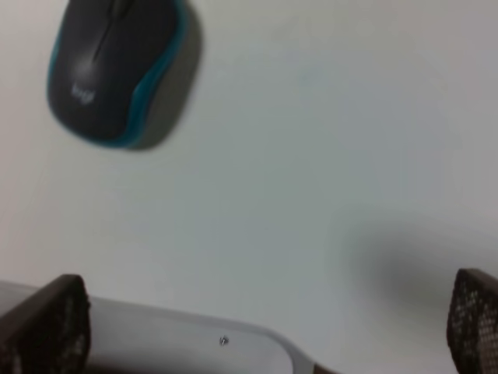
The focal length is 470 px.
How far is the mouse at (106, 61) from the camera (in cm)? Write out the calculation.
Actual span ≈ 5.2 cm
Edge pixels: (54, 45), (160, 78)
Span in the image = √((160 - 54)² + (78 - 45)²) = 111 px
Distance = focal length · actual span / span in the image = 470 · 5.2 / 111 = 22.0 cm
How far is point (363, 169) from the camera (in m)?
0.266
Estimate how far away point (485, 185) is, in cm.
26.0
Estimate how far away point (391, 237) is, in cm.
27.5
